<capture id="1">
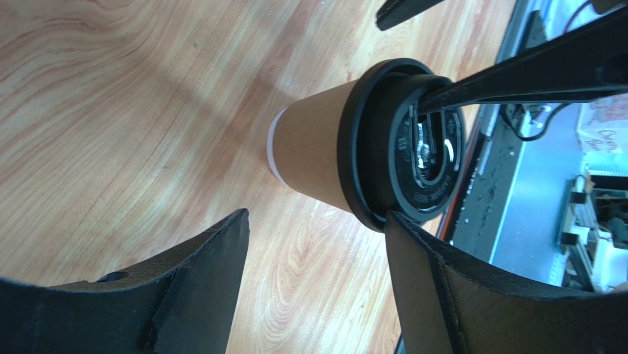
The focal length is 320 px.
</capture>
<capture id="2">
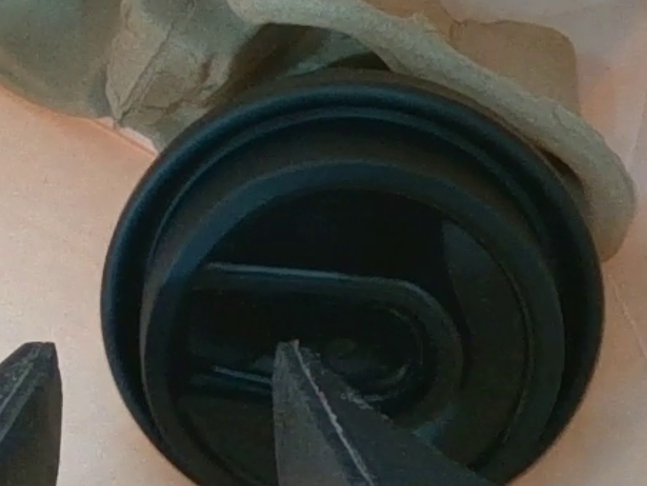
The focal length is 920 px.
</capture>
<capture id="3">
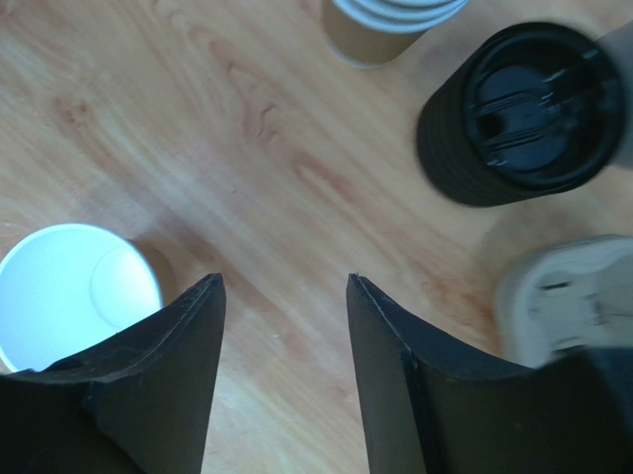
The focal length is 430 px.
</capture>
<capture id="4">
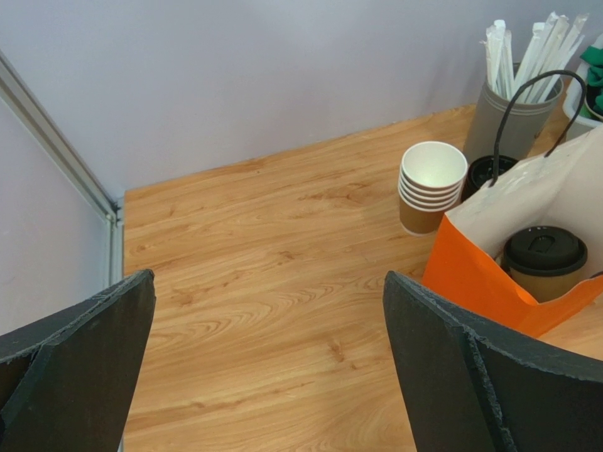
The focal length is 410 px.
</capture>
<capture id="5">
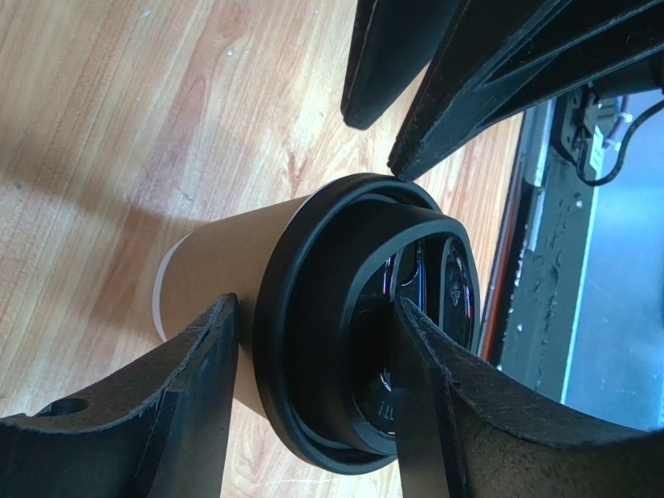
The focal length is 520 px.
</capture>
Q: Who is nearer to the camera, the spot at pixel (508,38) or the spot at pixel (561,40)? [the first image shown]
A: the spot at pixel (561,40)
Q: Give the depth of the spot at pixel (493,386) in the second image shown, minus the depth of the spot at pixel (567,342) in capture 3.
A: -114mm
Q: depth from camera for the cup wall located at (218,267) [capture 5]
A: about 164mm
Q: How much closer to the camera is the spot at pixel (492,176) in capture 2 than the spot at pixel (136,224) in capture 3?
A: 122mm
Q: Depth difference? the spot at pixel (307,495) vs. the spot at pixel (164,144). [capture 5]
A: about 59mm
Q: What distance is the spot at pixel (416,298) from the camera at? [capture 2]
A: about 174mm
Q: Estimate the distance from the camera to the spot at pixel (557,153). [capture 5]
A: about 479mm
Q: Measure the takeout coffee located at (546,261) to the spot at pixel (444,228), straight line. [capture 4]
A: about 192mm
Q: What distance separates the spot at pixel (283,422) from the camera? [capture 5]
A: about 134mm
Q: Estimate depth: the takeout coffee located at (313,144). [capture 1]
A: about 163mm
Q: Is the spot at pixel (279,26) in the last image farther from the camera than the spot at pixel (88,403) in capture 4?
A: yes
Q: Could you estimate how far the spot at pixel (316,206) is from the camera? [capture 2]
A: about 171mm
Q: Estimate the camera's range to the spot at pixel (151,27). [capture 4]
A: about 577mm
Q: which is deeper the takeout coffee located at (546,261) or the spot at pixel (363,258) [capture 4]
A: the spot at pixel (363,258)
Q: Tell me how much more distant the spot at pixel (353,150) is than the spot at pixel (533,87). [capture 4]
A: about 131mm
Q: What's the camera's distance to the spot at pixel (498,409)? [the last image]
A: about 74mm
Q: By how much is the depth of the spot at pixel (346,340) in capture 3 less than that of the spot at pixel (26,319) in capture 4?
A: 195mm
